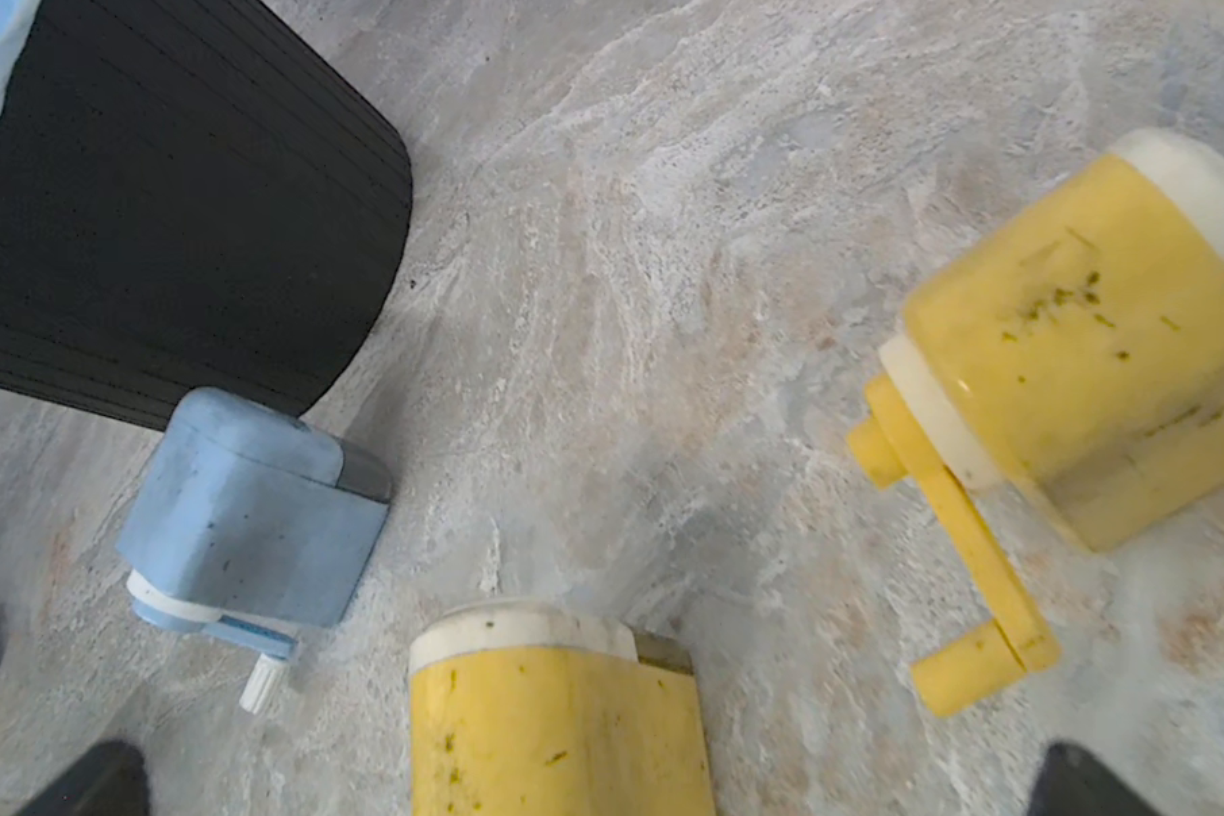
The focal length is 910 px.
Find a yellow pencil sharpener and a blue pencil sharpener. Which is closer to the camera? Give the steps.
Yellow pencil sharpener: at (555, 726), depth ≈ 20.7 cm
Blue pencil sharpener: at (258, 512), depth ≈ 32.2 cm
Depths: 20.7 < 32.2
Closer to the camera: yellow pencil sharpener
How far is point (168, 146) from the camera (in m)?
0.335
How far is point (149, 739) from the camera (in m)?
0.399
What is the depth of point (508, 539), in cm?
33.0
